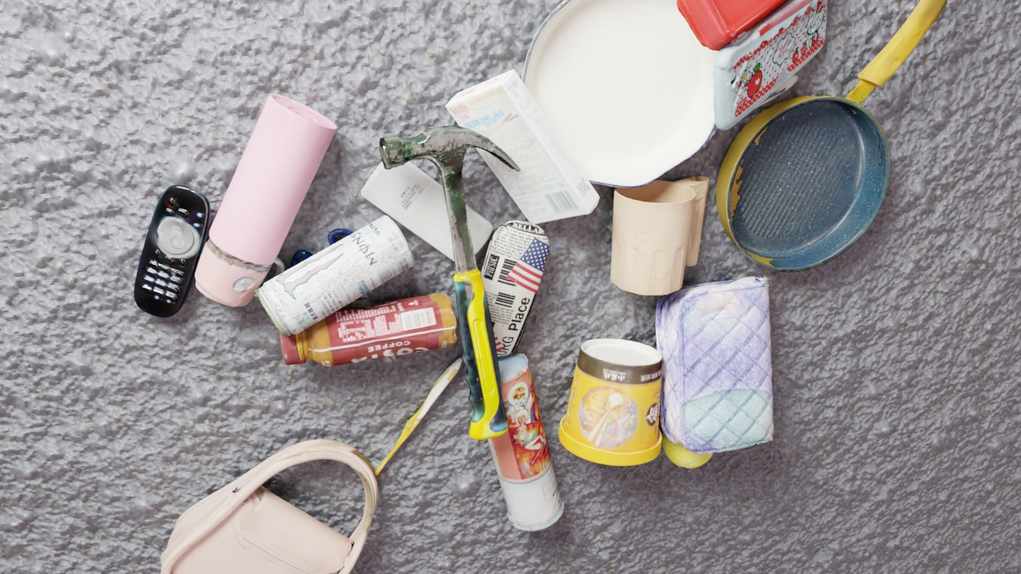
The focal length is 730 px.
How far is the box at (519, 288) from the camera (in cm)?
79.3
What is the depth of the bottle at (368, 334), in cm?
75.4
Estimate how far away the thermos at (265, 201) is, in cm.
69.3
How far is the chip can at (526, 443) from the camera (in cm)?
85.5
